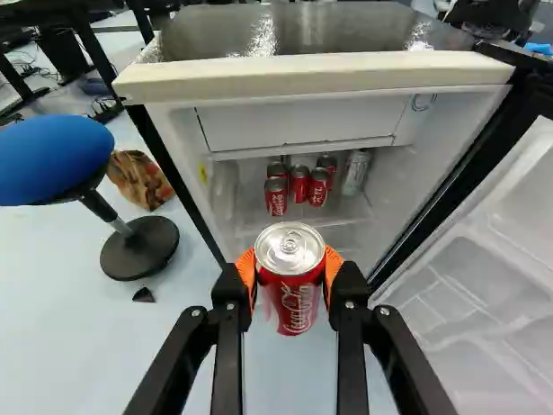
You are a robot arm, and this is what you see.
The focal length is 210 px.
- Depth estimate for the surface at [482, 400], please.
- 41cm
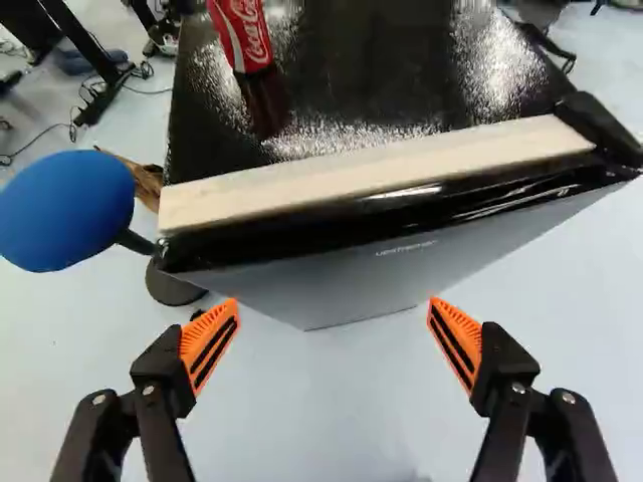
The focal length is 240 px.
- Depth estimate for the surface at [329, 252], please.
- 24cm
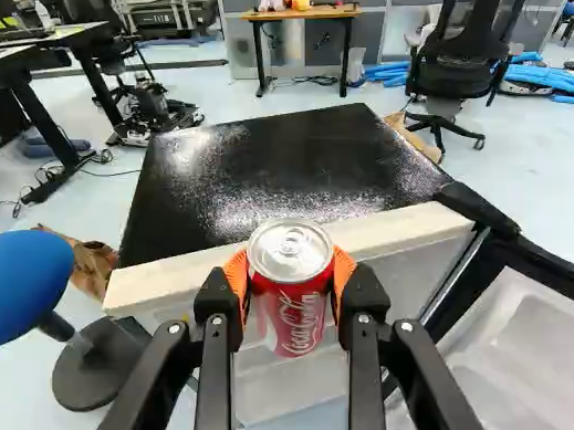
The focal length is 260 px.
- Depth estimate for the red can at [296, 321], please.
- 18cm
